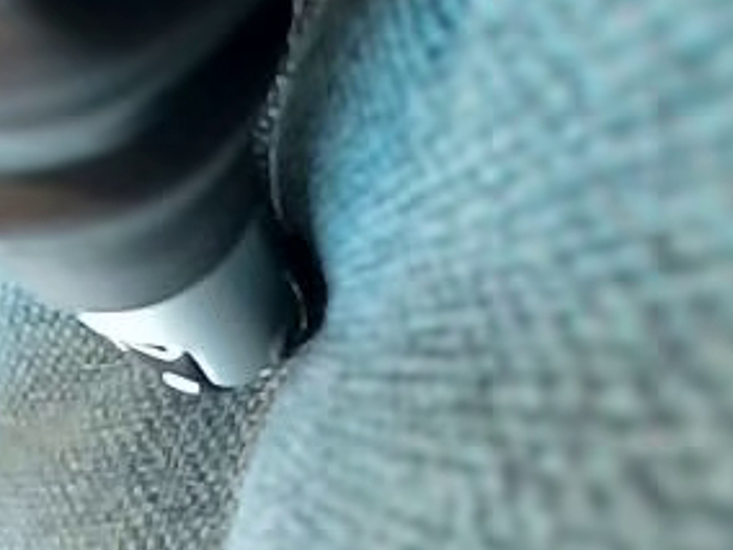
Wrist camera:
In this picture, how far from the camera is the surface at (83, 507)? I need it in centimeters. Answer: I'd say 11.2 centimeters.
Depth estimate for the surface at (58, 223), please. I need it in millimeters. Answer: The depth is 70 millimeters.
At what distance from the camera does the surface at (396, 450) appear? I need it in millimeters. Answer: It's about 77 millimeters away.
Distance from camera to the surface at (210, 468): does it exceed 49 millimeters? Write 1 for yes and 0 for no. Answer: 1
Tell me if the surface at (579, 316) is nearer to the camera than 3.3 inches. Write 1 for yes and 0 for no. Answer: 1
